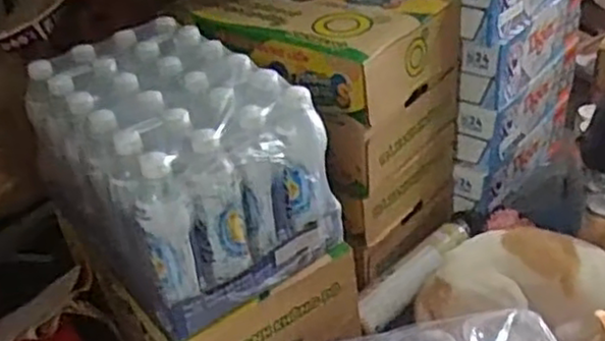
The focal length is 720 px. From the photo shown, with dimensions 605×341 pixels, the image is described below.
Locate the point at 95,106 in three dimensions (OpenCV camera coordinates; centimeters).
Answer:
(-26.2, -8.1, 91.1)

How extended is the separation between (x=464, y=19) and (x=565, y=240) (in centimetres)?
37.7

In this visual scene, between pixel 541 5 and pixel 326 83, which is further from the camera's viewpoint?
pixel 541 5

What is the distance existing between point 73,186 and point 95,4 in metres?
0.463

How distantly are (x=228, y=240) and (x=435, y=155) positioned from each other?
0.512m

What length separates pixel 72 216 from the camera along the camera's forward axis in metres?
1.042

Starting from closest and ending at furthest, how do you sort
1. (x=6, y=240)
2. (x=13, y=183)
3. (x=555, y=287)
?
(x=555, y=287) → (x=13, y=183) → (x=6, y=240)

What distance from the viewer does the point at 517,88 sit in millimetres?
1244

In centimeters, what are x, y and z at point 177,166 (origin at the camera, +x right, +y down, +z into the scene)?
(-13.9, -0.5, 80.1)

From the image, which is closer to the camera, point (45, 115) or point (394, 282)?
point (45, 115)

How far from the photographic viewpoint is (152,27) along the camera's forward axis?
1079 mm

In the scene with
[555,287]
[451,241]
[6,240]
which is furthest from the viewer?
[6,240]

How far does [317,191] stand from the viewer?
915 mm

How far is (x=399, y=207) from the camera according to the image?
1.168m

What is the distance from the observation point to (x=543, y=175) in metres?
1.452

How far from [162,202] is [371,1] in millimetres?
503

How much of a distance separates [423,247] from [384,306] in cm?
14.0

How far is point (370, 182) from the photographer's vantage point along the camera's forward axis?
1054mm

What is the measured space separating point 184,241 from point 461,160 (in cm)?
63.7

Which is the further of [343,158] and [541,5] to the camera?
[541,5]

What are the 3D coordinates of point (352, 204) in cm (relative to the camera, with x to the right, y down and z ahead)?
(7.7, 5.1, 108.6)

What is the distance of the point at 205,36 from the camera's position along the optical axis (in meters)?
1.064

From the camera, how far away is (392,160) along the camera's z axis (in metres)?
1.085
